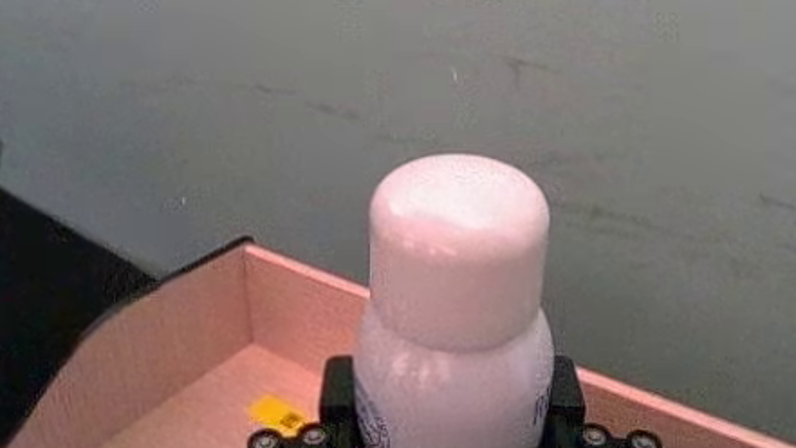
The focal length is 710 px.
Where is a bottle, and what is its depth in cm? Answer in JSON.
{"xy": [453, 345], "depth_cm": 12.6}
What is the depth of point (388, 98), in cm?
36.4
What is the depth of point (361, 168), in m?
0.391
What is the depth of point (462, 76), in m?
0.331
